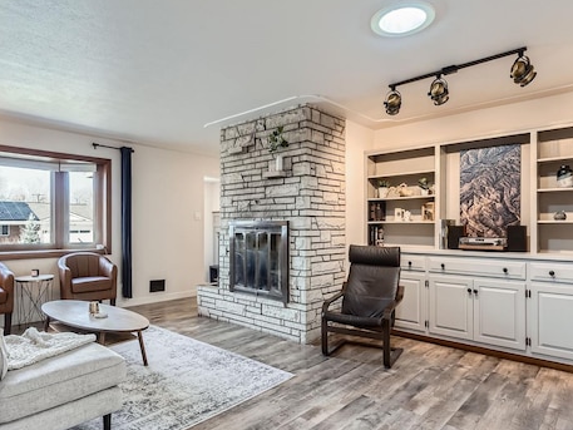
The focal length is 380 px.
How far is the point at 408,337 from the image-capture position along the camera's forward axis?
4.09 metres

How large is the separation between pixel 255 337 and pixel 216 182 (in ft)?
14.5

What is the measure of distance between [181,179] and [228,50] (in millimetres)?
3774

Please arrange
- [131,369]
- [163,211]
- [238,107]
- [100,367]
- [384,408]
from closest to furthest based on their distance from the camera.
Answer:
[100,367] < [384,408] < [131,369] < [238,107] < [163,211]

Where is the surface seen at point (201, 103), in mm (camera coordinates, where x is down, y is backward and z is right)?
(-1158, -3961, -893)

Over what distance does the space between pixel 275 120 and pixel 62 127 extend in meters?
2.84

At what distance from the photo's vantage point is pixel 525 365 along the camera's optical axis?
3.30m

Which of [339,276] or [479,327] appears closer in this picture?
[479,327]

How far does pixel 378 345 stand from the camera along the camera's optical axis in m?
3.79

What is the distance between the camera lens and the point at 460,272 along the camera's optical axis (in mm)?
3725

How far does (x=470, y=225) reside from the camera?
411 cm

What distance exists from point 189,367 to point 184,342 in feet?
2.24

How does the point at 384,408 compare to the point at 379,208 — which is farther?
the point at 379,208

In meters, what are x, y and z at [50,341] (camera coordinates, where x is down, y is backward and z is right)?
(0.79, -2.28, -1.46)

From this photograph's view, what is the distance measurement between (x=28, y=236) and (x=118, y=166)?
4.95 feet

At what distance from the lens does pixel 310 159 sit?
3.97 meters

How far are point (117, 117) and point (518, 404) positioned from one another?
4.71 m

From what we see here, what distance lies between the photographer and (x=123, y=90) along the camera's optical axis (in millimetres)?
3592

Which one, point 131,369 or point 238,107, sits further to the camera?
point 238,107

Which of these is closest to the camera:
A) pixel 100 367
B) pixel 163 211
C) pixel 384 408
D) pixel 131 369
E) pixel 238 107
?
pixel 100 367

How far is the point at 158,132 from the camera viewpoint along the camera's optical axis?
5.13m

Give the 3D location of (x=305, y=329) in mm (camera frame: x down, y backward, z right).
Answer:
(1168, -3817, 188)

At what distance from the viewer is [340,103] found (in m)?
3.94
